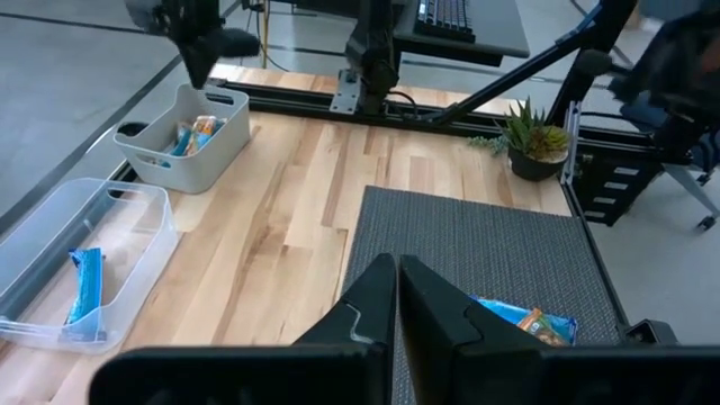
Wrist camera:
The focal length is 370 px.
Question: Can you measure the blue bar at x=87, y=286 to the small potted plant at x=529, y=134 in millimetres? A rough figure will do. Digits only.
Answer: 667

Question: Can you measure the surface at x=702, y=331 to the surface at x=33, y=55 in millimetres? A rough figure will do. Digits only.
Answer: 4073

Question: Can you measure the surface at x=698, y=214 to the surface at x=199, y=209 in millimetres? A rough figure will do. Digits only.
Answer: 2312

Question: Can you measure the surface at x=159, y=304 to the surface at x=397, y=91 in millimetres? A rough figure will do. Digits only.
Answer: 603

Question: I'm checking: the blue bar at x=87, y=286 further than 570 mm from the camera?
Answer: nope

